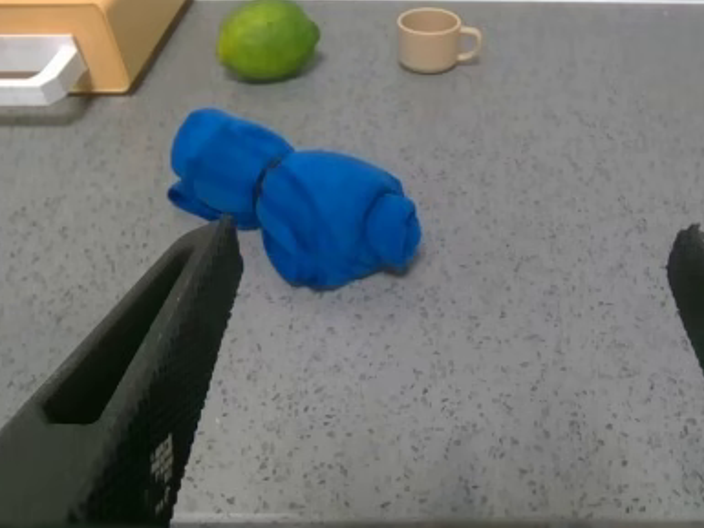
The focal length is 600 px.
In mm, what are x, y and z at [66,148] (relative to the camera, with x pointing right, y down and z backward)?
(-212, -86, -466)

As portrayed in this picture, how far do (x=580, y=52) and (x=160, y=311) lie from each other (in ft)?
1.786

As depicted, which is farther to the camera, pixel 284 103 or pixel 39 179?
pixel 284 103

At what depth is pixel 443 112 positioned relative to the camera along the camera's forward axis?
47.6 cm

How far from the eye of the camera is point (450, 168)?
0.421 m

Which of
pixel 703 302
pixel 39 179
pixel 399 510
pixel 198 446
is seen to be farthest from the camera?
pixel 39 179

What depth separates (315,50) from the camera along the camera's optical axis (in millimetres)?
562

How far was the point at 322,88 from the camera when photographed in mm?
511

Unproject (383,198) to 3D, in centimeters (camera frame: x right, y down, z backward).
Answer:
(1.8, -3.6, -32.9)

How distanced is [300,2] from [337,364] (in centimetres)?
47.3

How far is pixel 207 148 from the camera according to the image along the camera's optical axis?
14.49 inches

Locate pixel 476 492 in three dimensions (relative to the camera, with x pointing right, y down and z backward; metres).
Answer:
(0.055, 0.100, -0.255)

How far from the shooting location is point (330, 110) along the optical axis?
0.486 meters

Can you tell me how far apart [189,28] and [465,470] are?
0.521 meters

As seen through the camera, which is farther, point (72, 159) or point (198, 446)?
point (72, 159)

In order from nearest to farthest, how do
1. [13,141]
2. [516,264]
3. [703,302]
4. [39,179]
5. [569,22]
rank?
1. [703,302]
2. [516,264]
3. [39,179]
4. [13,141]
5. [569,22]

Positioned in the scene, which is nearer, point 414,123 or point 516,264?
point 516,264

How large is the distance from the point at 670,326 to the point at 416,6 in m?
0.453

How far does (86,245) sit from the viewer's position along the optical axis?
387 millimetres

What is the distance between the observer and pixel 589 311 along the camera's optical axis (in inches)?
12.65

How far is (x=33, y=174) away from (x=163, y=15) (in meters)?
0.219

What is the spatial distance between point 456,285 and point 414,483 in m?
0.122

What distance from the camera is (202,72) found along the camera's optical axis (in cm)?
54.2
